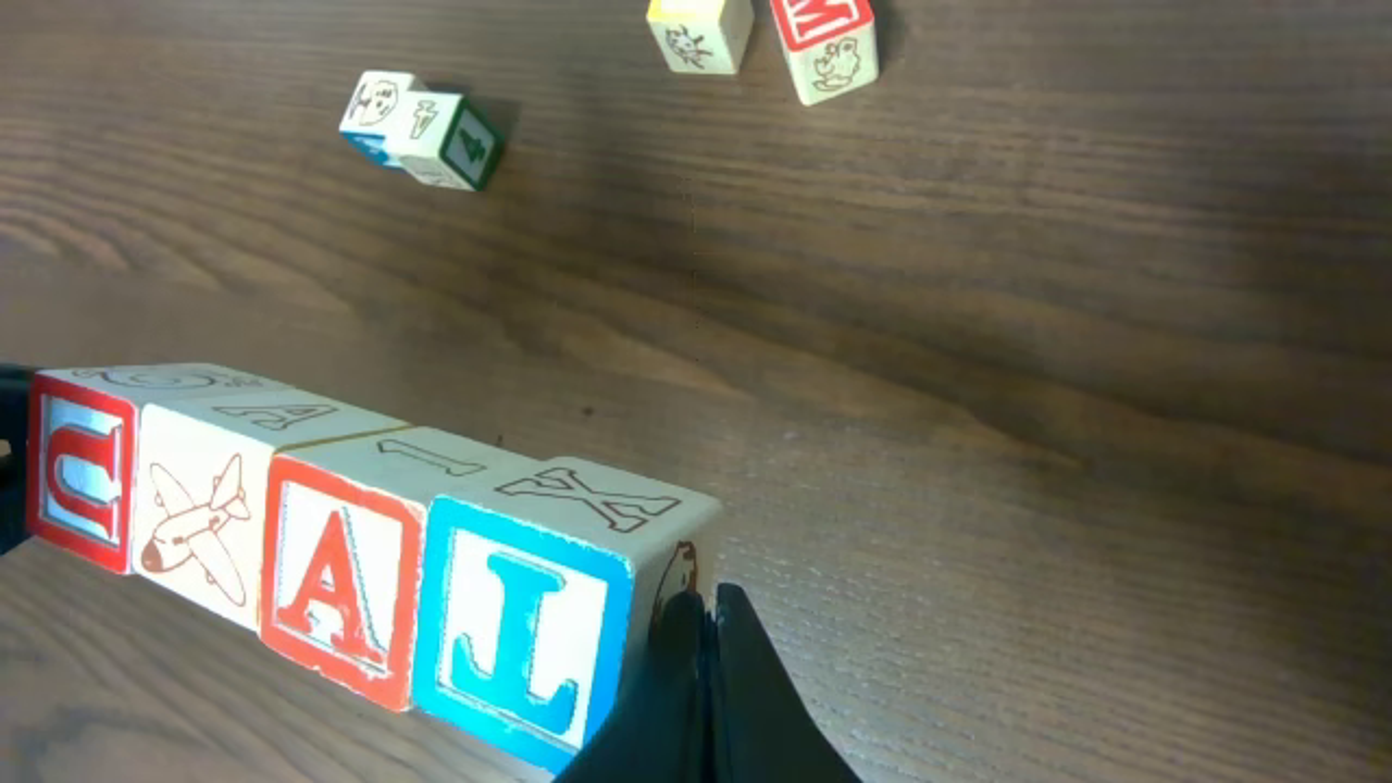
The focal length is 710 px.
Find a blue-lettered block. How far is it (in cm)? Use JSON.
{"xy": [383, 85], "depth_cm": 29.9}
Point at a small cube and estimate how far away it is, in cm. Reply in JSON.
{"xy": [692, 40], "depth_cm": 26.9}
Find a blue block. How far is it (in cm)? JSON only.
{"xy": [525, 590], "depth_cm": 8.5}
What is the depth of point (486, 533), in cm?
8.7
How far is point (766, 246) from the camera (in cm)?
25.8
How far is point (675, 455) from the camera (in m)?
0.25
